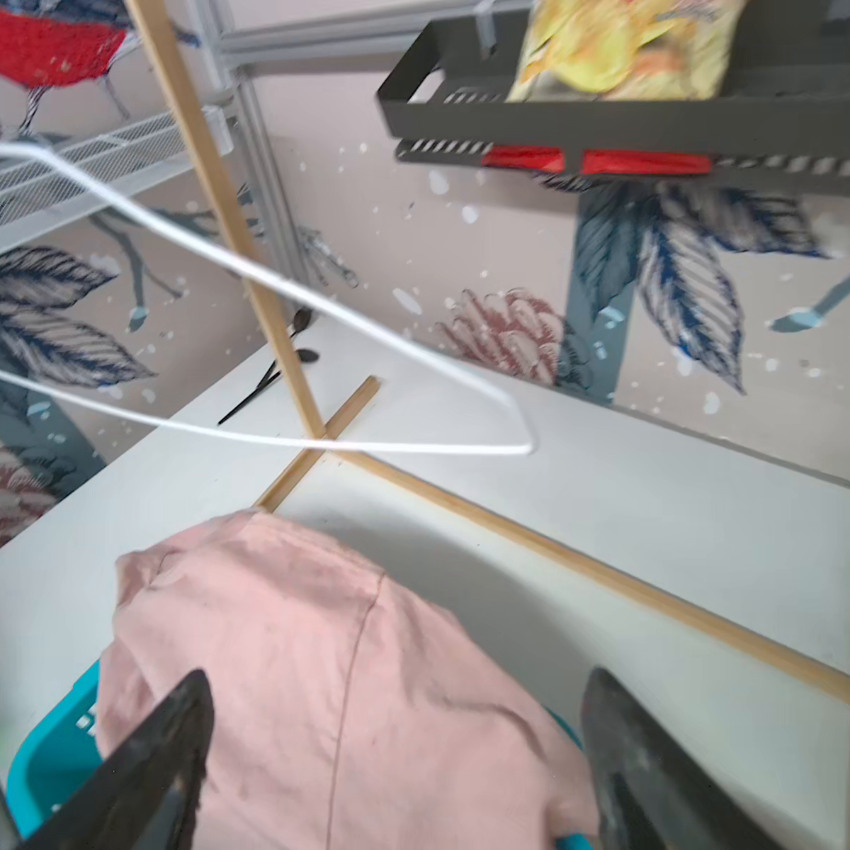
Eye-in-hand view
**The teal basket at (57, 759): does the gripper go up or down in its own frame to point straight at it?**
down

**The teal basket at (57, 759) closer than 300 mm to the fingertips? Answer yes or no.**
no

